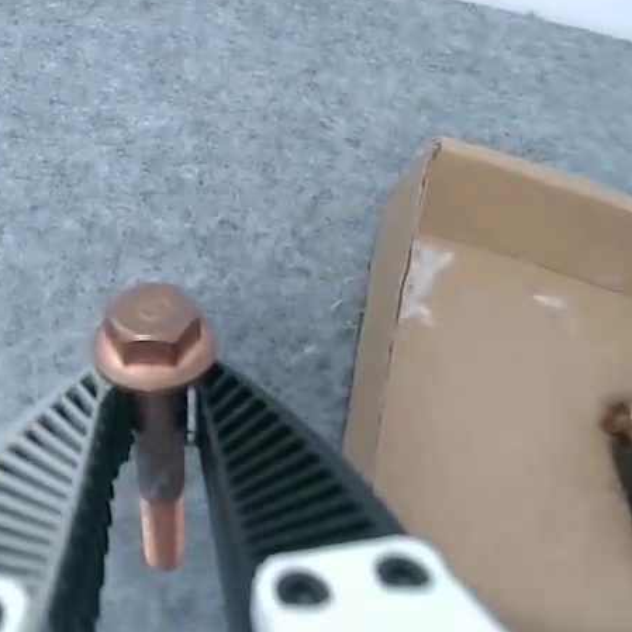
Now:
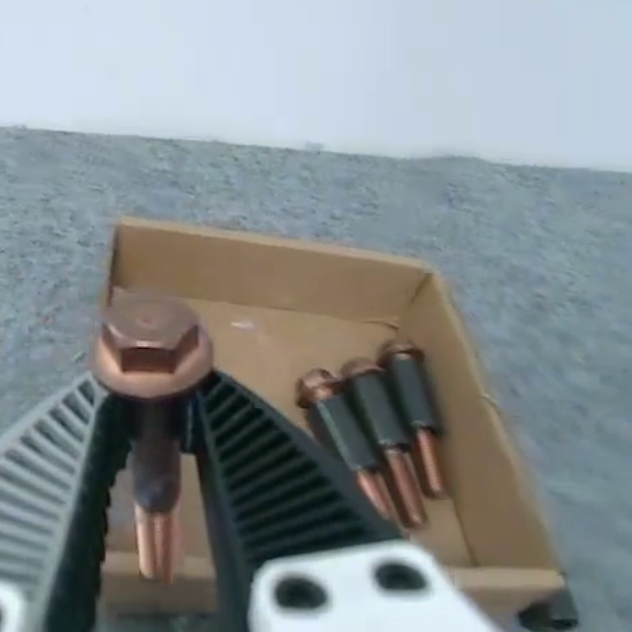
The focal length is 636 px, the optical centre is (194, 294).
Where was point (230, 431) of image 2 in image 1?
on the gripper
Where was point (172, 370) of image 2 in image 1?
moved
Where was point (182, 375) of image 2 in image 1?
moved
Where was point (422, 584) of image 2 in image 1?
on the gripper
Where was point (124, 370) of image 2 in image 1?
moved
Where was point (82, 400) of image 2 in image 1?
on the gripper
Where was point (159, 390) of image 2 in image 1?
moved
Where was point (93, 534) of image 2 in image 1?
on the gripper
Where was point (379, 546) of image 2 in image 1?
on the gripper
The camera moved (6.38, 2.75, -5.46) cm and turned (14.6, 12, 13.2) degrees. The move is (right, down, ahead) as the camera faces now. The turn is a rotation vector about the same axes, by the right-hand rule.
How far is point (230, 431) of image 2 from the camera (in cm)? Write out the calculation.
Same point in image 1: it moves with the camera, so can't triangulate
Estimated depth ≈ 10.5 cm
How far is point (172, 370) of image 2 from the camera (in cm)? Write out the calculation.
Same point in image 1: it moved, so can't triangulate
Estimated depth ≈ 11.2 cm
